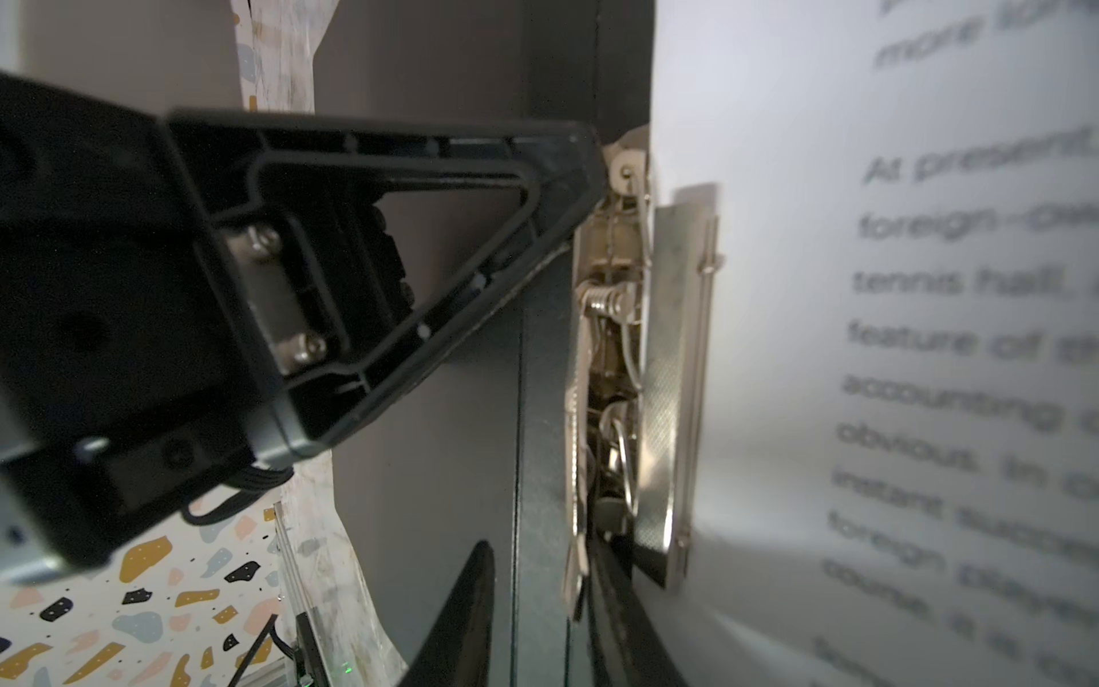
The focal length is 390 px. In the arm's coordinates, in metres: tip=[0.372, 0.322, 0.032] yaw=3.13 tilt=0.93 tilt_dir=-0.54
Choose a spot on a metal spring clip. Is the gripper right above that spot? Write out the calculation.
Metal spring clip: at (660, 368)
Spot straight below the gripper: (569, 542)
Offset right in the image ≈ 0.028 m
Offset up in the image ≈ 0.046 m
Image right, in the arm's axes = (cos(yaw), sin(yaw)) = (cos(3.13), sin(3.13)) = (-1.000, 0.012)
Image up, in the arm's axes = (-sin(yaw), cos(yaw)) = (-0.012, -1.000)
Move = offset right × image right + offset up × image up = 0.028 × (-1.000, 0.012) + 0.046 × (-0.012, -1.000) = (-0.029, -0.046) m
Target = tip + move = (0.372, 0.322) + (-0.029, -0.046) = (0.343, 0.276) m
Length of the move = √((-0.029)² + (-0.046)²) = 0.054 m
Lined up (within 0.02 m)? 0.054 ≥ 0.02, so no
